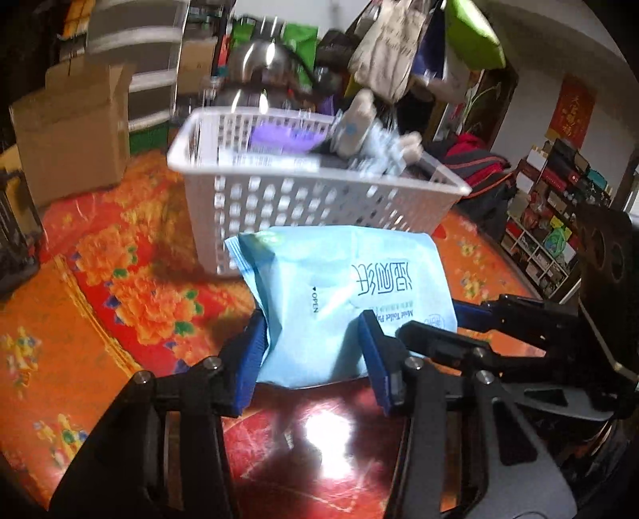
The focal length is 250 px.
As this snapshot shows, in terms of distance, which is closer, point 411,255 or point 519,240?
point 411,255

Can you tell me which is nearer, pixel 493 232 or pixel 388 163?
pixel 388 163

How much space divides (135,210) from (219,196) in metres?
0.215

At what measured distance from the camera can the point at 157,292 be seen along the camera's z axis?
0.196 meters

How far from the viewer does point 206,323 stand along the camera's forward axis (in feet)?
0.624

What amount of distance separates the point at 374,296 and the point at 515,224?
290.4cm

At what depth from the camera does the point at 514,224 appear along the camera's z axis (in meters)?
2.020

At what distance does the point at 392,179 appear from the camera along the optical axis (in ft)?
0.602

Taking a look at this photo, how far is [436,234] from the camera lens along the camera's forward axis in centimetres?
39.3

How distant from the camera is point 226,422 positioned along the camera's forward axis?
13.5cm

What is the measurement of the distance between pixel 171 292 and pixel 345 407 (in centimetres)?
18.4

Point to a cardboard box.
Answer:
(72, 139)

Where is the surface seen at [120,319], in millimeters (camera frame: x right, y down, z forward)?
(-172, 60, 164)

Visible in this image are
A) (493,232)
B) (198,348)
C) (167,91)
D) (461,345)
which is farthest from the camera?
(493,232)

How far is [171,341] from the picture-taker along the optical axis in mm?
168

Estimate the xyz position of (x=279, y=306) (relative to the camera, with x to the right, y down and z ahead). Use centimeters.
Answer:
(-1.5, 2.5, 11.2)

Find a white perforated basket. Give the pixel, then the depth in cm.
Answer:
(303,208), 18.0 cm

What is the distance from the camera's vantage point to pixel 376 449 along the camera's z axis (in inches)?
5.45

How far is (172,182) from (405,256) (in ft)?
1.174
